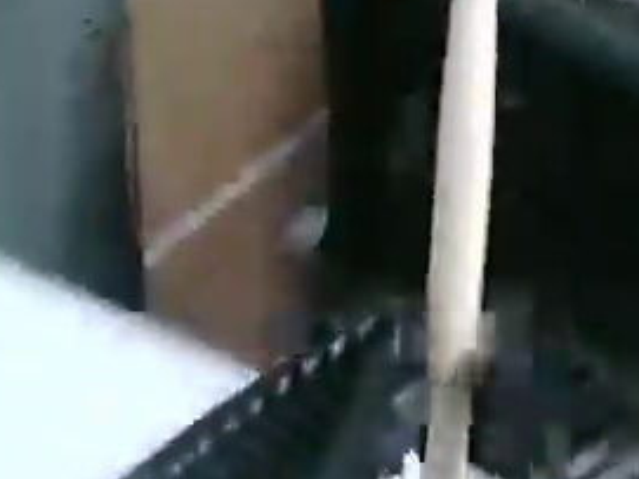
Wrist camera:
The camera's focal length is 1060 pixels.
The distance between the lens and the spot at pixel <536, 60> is 44.6 cm.
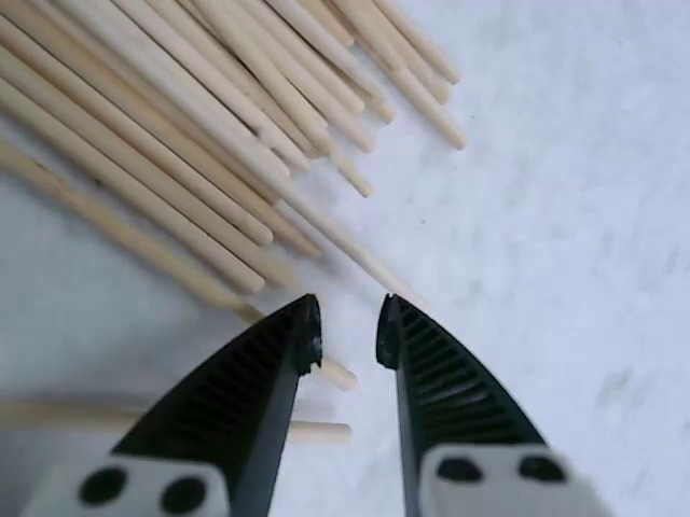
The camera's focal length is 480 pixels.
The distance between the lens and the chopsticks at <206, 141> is 13.5 cm.
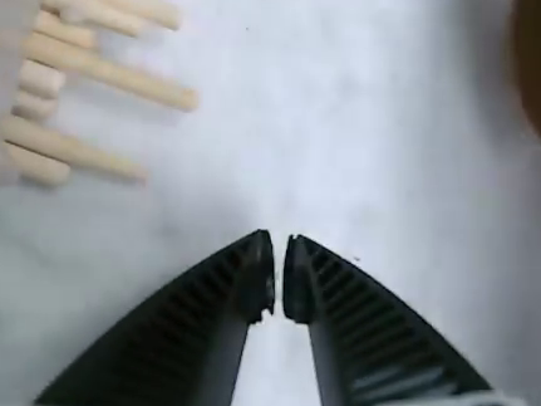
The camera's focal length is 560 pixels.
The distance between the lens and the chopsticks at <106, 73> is 13.5 cm.
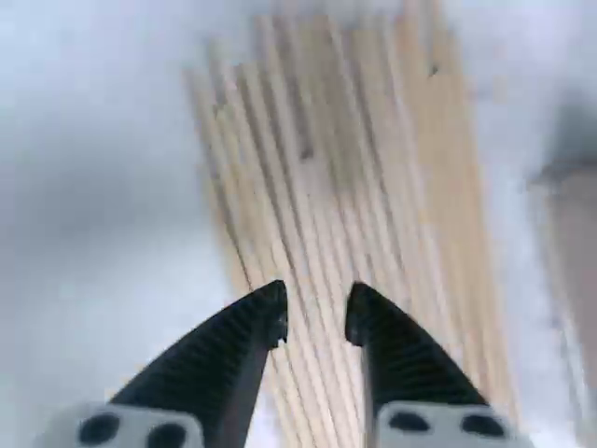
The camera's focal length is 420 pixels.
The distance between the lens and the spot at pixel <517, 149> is 18.9 cm.
